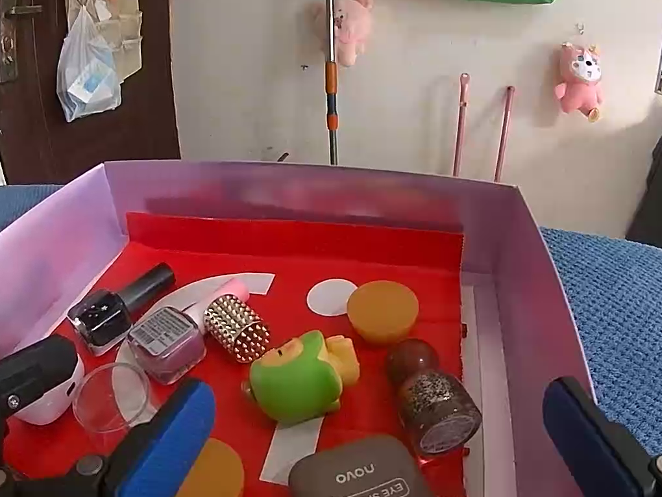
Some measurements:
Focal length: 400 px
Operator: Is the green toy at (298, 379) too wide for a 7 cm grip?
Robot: no
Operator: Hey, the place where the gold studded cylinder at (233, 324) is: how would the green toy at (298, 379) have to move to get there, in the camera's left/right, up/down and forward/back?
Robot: 4.1 cm to the left / 1.5 cm up / 3.9 cm forward
